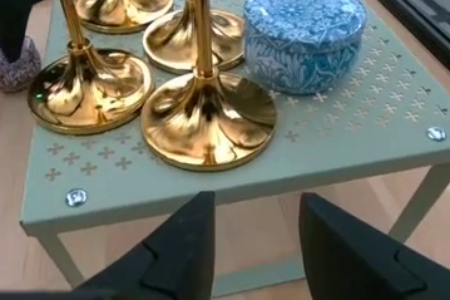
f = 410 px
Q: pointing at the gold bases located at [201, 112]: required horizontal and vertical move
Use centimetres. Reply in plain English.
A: 2.1 cm to the left and 0.2 cm up.
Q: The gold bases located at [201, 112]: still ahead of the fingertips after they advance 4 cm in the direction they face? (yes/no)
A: Yes.
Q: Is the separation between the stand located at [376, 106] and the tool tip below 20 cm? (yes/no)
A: Yes.
